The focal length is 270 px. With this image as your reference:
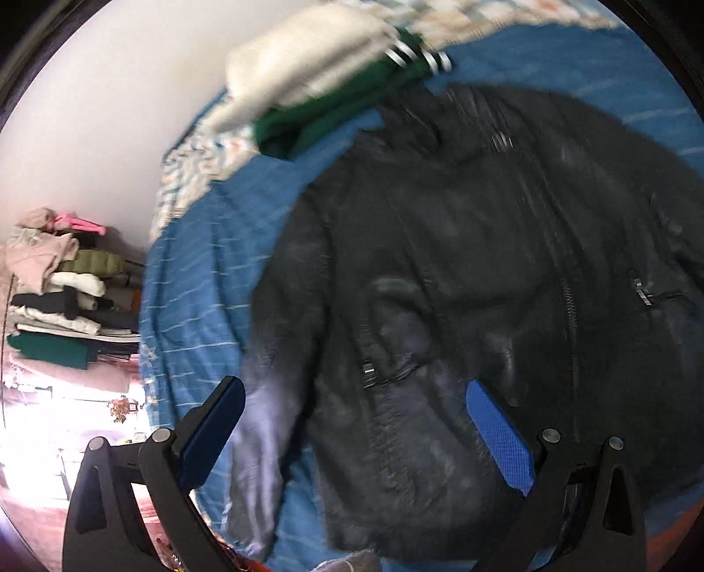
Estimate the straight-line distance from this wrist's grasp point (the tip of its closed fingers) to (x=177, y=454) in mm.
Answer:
90

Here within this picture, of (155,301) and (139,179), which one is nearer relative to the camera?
(155,301)

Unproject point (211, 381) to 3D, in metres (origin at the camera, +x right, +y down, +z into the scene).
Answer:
(-0.242, 0.143, 0.402)

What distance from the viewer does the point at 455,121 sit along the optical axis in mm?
223

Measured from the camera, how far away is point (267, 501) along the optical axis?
267 millimetres

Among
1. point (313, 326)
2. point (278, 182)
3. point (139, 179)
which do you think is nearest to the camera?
point (313, 326)

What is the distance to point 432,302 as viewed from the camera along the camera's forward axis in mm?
240

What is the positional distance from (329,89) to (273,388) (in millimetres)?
403

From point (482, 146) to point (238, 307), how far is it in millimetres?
395

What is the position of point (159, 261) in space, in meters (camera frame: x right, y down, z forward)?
(-0.526, -0.098, 0.593)

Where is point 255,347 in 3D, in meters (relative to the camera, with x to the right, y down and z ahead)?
(-0.125, 0.064, 0.327)

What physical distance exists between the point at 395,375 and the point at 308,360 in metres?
0.10

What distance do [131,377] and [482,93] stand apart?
1817 mm

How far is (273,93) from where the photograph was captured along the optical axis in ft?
0.97

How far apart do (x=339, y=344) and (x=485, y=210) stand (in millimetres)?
195

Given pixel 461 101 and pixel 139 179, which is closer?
pixel 461 101

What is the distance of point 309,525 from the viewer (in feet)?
0.80

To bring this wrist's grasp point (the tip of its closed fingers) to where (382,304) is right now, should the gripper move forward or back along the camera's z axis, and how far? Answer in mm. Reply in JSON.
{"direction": "forward", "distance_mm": 133}

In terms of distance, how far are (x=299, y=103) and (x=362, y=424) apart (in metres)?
0.42

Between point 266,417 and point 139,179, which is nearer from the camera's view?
point 266,417

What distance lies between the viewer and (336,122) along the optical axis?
339 millimetres

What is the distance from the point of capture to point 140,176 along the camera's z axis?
37.12 inches

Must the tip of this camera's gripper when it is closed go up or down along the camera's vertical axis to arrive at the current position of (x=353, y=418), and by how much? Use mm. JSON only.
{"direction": "down", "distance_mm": 88}

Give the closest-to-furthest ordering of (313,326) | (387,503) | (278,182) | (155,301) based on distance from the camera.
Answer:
1. (387,503)
2. (313,326)
3. (278,182)
4. (155,301)

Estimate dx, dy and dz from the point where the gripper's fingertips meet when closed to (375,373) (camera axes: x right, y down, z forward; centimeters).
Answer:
(2.2, 3.8, 12.4)

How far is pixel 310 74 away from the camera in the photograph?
27.5 cm

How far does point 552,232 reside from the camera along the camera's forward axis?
173 mm
